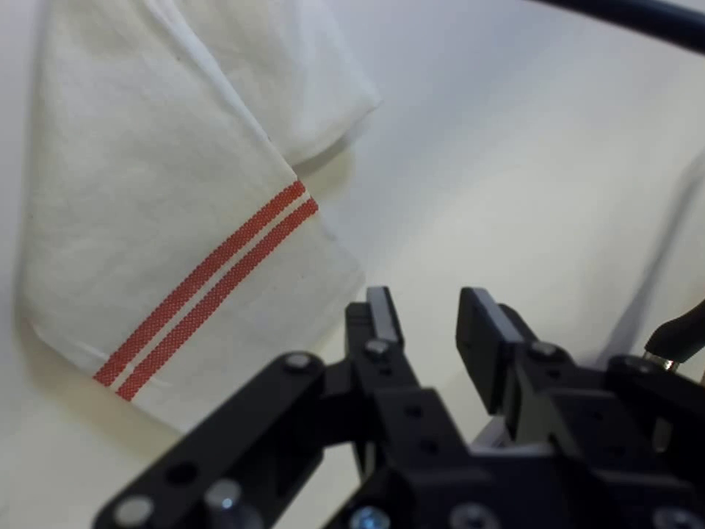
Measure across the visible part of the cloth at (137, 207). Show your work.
True span ≈ 14.5 cm
Edge pixels: (27, 199), (321, 221)
Span in pixels = √((321 - 27)² + (221 - 199)²) = 295 px
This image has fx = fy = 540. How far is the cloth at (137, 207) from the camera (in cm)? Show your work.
Distance from the camera = focal length × true span / span in pixels = 540 × 14.5 / 295 = 26.5 cm
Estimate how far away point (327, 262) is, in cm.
31.4
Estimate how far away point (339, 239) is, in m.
0.318
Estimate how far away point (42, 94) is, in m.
0.237
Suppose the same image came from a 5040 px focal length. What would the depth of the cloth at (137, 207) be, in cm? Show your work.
Distance from the camera = focal length × true span / span in pixels = 5040 × 14.5 / 295 = 247.7 cm
